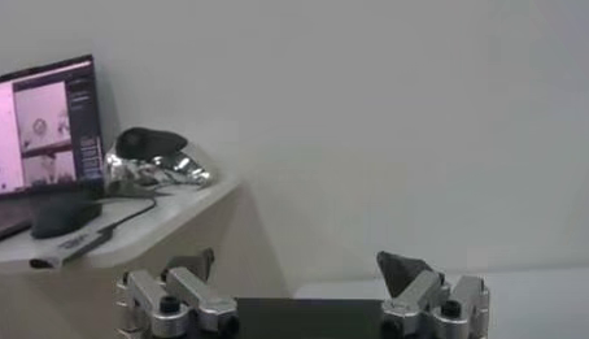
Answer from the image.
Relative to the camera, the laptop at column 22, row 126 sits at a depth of 77.6 centimeters.
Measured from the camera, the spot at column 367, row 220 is 71.0 centimeters away.
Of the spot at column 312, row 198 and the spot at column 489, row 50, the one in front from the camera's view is the spot at column 489, row 50.
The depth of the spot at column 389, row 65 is 65.8 centimeters.
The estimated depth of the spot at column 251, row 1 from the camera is 68.2 centimeters.
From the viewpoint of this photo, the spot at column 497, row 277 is 66.2 centimeters away.
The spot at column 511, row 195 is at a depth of 65.7 centimeters.
